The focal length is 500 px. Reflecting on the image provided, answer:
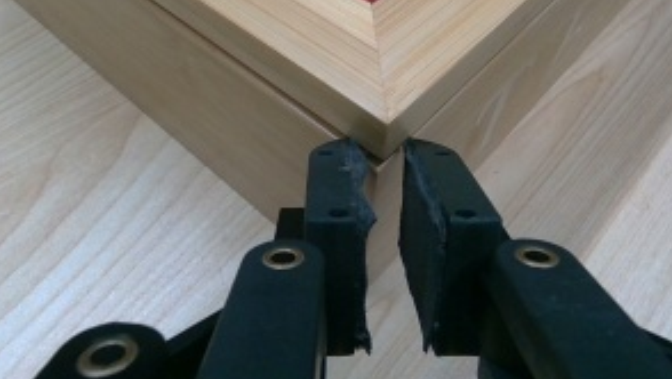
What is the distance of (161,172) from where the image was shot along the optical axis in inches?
7.46

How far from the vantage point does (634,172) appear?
7.49 inches

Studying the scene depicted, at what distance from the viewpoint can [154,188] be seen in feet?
0.609

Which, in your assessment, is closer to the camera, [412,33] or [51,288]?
[412,33]

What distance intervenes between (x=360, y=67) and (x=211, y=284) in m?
0.096

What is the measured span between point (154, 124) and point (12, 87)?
0.067 m

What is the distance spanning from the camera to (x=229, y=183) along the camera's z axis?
0.184m

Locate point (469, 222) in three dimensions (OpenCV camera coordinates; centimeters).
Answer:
(2.1, 0.5, 7.6)

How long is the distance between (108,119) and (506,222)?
0.161 m

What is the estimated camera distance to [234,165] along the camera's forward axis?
0.168 m

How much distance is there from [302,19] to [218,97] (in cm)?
4.1

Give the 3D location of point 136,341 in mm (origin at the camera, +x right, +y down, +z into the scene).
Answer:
(-25, 19, 62)

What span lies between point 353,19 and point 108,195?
12.1 cm

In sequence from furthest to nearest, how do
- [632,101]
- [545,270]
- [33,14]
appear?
[33,14]
[632,101]
[545,270]

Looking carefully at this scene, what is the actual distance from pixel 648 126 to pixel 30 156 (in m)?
0.248

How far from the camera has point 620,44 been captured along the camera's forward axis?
0.747 ft

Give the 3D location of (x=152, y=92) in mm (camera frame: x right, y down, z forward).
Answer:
(-67, -35, 181)

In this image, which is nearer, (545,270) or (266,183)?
(545,270)

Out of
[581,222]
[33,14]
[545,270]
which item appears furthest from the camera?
[33,14]

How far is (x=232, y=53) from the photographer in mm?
121

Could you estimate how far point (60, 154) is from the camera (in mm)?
194

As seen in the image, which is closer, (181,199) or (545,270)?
(545,270)

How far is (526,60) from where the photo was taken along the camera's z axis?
0.150 m
